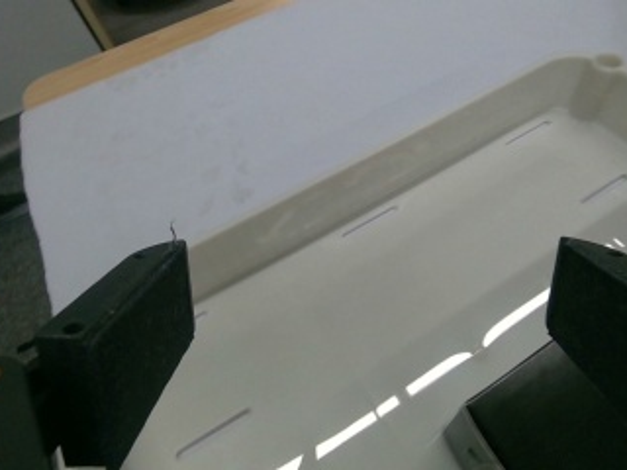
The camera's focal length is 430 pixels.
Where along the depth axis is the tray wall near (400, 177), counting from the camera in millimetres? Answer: 241 mm
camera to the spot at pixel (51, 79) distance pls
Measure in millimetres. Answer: 378 mm
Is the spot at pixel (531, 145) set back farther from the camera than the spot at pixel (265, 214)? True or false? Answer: True
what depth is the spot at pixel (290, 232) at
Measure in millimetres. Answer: 227 mm
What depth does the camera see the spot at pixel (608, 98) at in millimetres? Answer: 237 mm
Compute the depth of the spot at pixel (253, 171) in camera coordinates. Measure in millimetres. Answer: 274 mm
